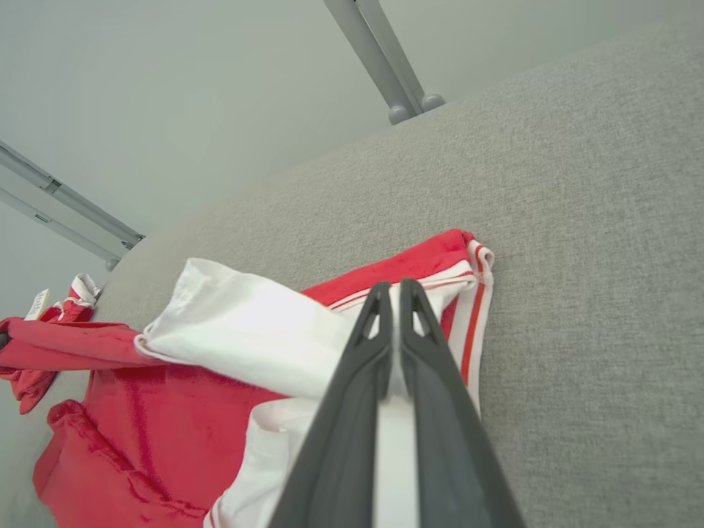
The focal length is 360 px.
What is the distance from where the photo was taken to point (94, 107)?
0.842 meters

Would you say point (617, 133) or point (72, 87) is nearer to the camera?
point (617, 133)

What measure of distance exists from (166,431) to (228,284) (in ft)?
0.556

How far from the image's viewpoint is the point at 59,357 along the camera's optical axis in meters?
0.293

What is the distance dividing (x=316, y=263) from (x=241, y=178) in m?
0.723

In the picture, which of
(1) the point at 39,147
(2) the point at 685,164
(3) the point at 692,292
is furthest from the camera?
(1) the point at 39,147

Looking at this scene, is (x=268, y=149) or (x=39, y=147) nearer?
(x=268, y=149)

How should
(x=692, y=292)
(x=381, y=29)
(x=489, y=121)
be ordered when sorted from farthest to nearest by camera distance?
(x=381, y=29), (x=489, y=121), (x=692, y=292)

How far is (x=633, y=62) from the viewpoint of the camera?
0.219 meters

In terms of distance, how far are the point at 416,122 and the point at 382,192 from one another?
0.325 feet

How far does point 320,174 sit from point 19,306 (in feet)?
3.469

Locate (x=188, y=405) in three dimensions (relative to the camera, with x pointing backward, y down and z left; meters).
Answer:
(-0.260, 0.098, 0.113)

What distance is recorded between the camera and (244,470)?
180mm

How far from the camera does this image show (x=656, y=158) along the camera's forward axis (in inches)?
6.54

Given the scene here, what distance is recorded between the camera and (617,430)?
0.119m

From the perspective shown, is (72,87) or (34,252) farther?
(34,252)

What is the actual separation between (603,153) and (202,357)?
0.225 metres

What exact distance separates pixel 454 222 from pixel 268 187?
0.930ft

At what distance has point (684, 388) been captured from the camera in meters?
0.114

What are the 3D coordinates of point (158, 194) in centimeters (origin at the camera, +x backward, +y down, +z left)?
(-105.4, -19.4, 53.6)

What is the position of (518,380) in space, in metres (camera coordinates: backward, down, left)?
(-0.148, 0.049, -0.071)

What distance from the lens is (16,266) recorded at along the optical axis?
1002mm

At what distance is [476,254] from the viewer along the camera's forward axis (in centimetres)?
17.5
